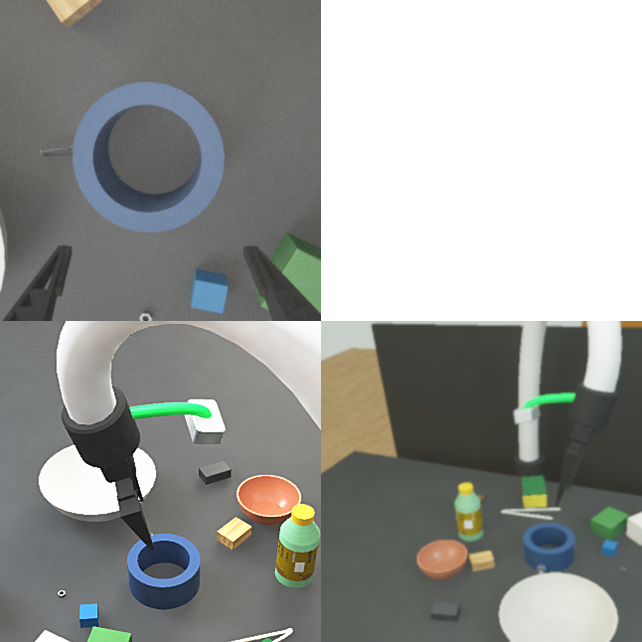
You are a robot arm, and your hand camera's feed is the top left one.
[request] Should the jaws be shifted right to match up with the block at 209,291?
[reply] yes
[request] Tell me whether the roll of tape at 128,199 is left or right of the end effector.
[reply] left
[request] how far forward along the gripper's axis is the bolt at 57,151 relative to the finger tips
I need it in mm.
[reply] 141 millimeters
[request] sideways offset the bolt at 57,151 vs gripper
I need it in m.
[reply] 0.074 meters to the left
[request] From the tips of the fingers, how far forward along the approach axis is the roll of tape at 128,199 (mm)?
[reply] 108 millimeters
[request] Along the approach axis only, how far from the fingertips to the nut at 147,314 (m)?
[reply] 0.100 meters
